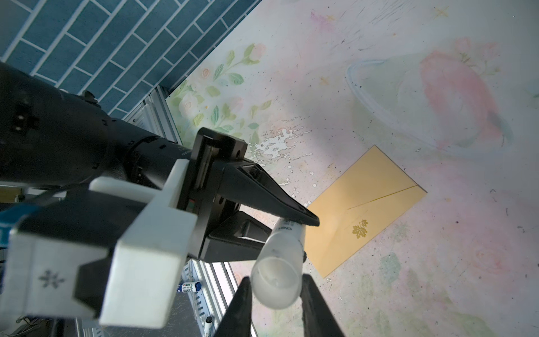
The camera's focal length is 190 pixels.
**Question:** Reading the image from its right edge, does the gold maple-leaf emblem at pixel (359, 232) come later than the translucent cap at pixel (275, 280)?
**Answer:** No

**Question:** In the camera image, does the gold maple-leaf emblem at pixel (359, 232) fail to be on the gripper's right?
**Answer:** No

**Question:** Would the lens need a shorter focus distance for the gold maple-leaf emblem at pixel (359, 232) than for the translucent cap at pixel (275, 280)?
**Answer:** No

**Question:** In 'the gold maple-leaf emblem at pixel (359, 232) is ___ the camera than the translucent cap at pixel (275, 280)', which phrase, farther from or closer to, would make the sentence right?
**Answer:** Farther from

